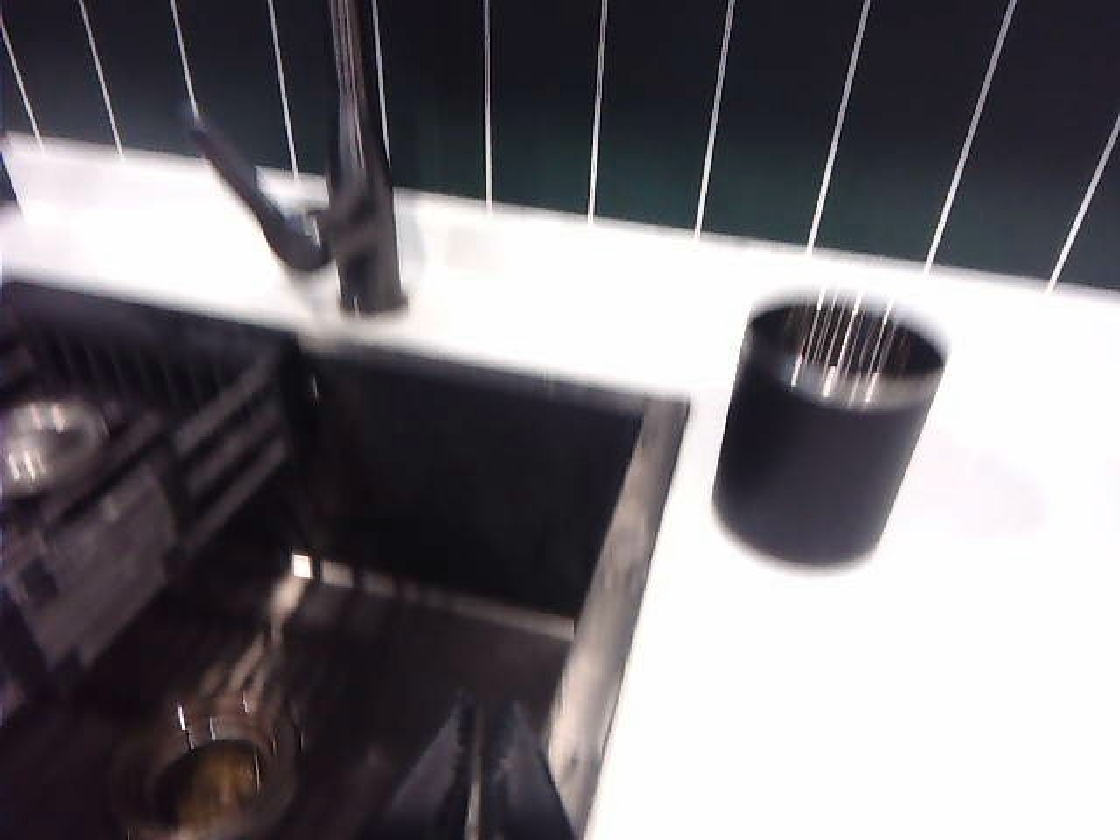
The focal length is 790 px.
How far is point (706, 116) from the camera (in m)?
0.516
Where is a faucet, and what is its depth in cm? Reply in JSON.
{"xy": [352, 231], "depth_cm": 49.9}
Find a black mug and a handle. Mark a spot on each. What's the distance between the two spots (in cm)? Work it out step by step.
Black mug: at (811, 424), depth ~ 32.9 cm
Handle: at (305, 252), depth ~ 46.9 cm
Offset in the image plane ~ 27.4 cm
Depth offset = 46.9 - 32.9 = 14.0 cm
Total distance = sqrt(offset in the image plane**2 + depth offset**2) = sqrt(27.4**2 + 14.0**2) = 30.8 cm
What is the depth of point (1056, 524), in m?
0.413
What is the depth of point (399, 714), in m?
0.524
